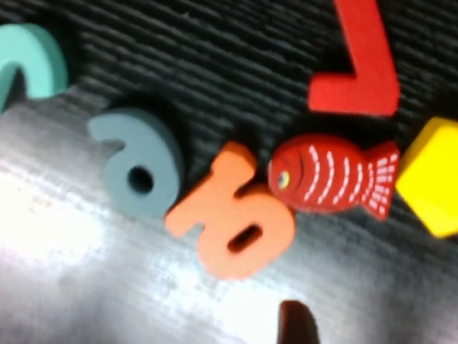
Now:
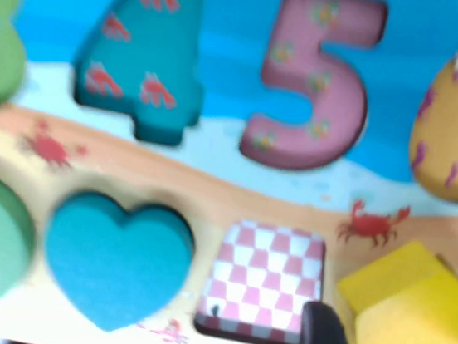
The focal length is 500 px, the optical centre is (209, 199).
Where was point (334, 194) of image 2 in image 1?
out of view
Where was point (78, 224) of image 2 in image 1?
out of view
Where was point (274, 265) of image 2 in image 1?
out of view
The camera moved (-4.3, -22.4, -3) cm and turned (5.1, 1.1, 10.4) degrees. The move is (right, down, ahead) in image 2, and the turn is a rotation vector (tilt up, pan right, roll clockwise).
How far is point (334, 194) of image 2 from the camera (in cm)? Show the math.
Match in image 1: out of view, so can't triangulate
Depth by eye ~ 11.4 cm
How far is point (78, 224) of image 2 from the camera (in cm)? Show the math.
Match in image 1: out of view, so can't triangulate
Depth by eye ~ 11.2 cm
